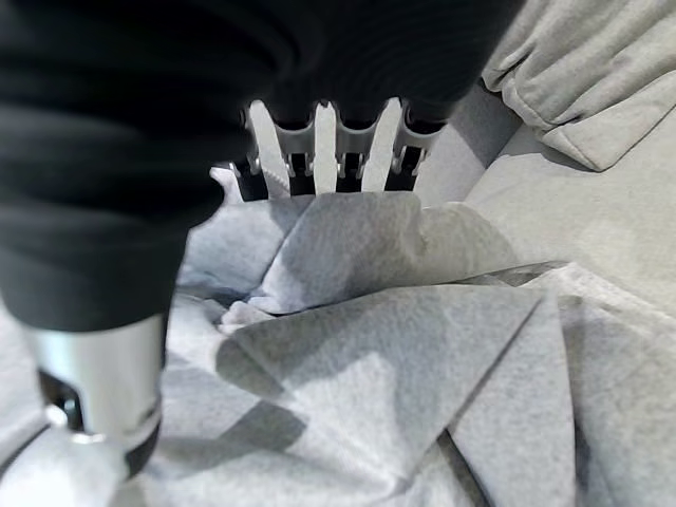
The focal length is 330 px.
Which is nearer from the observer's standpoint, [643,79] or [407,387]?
[407,387]

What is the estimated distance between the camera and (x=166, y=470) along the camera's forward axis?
10.1 centimetres

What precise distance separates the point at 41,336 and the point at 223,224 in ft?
0.211

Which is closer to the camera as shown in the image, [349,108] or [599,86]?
[349,108]

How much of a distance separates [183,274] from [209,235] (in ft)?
0.067

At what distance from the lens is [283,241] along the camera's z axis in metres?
0.110

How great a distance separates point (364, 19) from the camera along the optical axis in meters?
0.055

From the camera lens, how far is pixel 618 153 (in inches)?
10.80

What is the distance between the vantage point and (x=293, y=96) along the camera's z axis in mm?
77

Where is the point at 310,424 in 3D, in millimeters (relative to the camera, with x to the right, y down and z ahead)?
(-4, 48, 103)

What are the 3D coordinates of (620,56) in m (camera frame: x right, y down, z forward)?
(0.239, -0.171, 0.263)

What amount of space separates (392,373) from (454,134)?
1.368 ft

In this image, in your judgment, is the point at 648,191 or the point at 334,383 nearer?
the point at 334,383

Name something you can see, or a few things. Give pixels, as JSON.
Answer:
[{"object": "cloth", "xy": [359, 233]}]

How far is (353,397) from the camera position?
9.7 centimetres

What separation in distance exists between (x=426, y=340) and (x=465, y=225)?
61 millimetres

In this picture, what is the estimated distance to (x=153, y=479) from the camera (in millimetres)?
100

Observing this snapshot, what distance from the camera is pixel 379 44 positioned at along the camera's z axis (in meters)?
0.061
